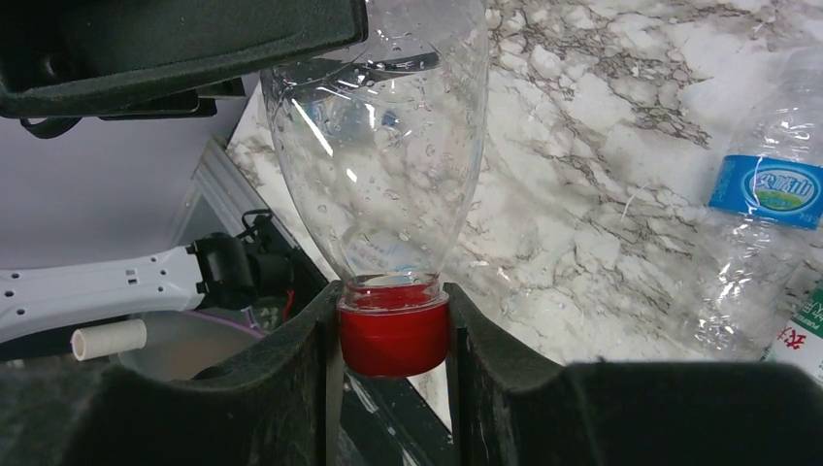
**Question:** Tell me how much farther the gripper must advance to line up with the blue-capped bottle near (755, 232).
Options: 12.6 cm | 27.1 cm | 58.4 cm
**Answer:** 12.6 cm

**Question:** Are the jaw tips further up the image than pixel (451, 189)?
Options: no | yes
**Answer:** no

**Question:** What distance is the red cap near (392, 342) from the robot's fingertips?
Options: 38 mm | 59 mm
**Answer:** 38 mm

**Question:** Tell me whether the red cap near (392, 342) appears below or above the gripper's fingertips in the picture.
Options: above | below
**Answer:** below

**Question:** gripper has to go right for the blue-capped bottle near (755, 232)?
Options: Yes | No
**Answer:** Yes

